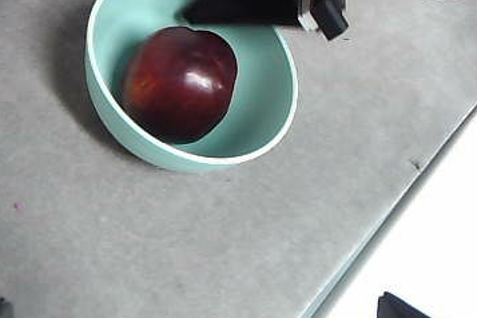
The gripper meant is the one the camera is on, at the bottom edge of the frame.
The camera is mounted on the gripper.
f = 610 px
Please give the horizontal and the vertical move that line up the jaws with the bowl seen at (143, 2). Tell me briefly.

32 millimeters to the left and 38 millimeters up.

What's the left-right, up-down, front-back correction to get the jaws on the red apple seen at (182, 72)? Reply in plain English.

9 millimeters to the left, 7 millimeters up and 203 millimeters forward, relative to the hand.

